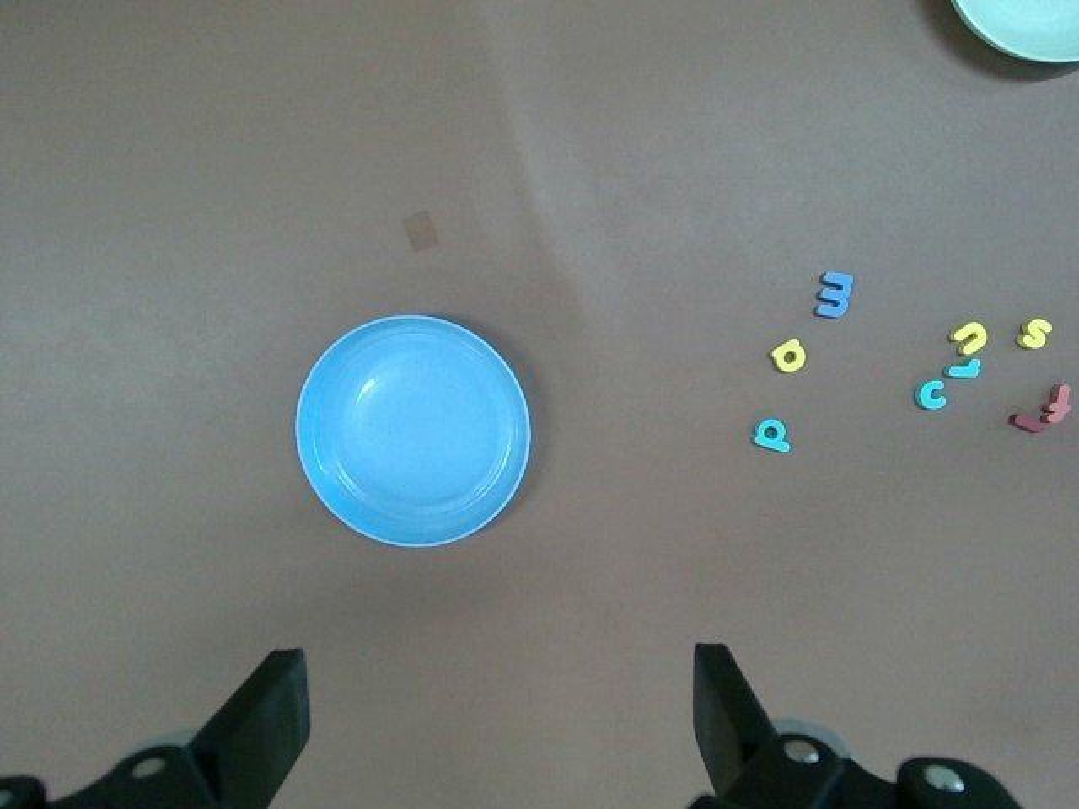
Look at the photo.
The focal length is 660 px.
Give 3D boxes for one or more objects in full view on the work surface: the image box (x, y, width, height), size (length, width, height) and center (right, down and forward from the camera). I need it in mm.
1. blue plate: [297, 315, 234, 231], [193, 193, 21], [-107, 24, 563] mm

